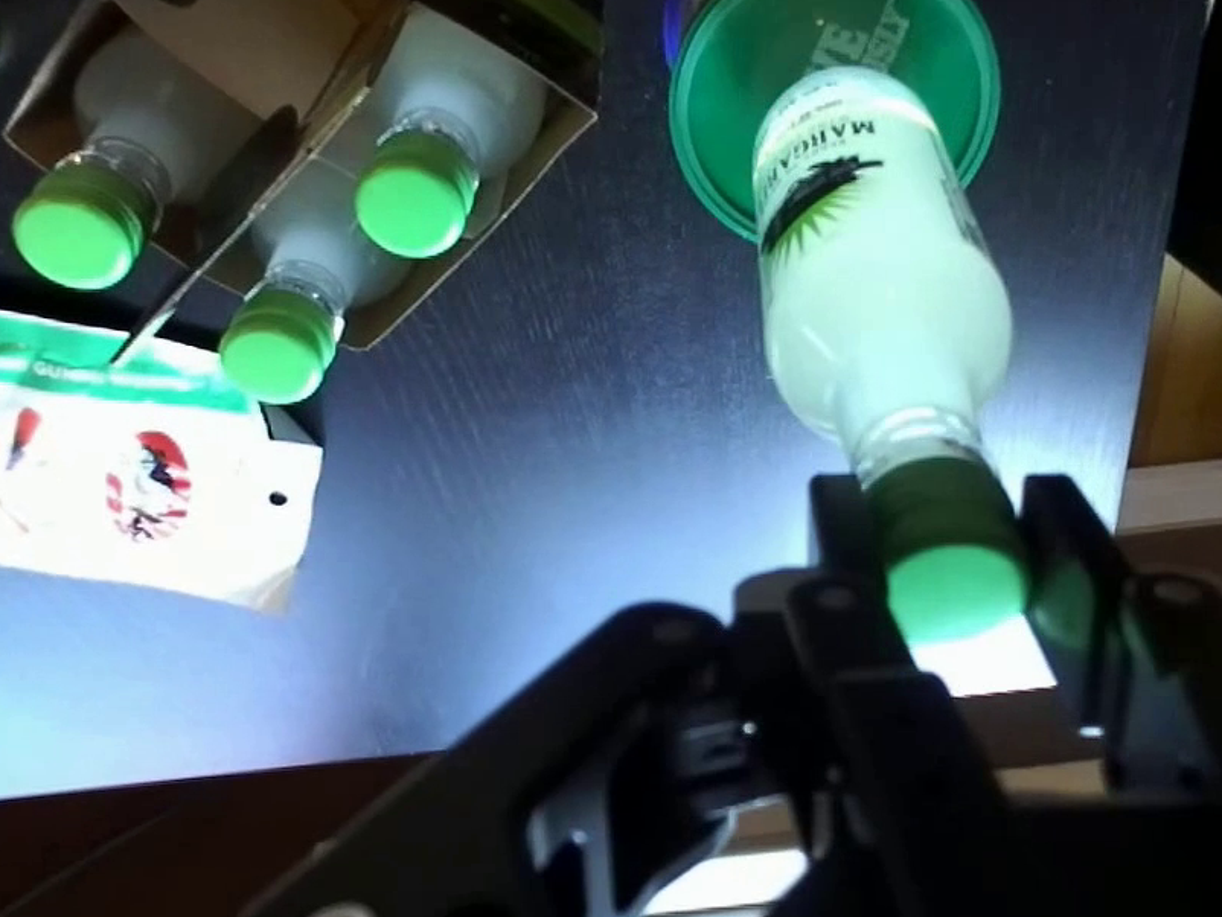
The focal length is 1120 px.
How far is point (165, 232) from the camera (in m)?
0.279
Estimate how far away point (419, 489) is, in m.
0.527
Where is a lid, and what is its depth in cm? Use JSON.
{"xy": [721, 96], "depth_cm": 29.2}
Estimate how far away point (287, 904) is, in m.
0.084
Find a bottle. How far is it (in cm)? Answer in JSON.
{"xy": [882, 277], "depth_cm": 20.1}
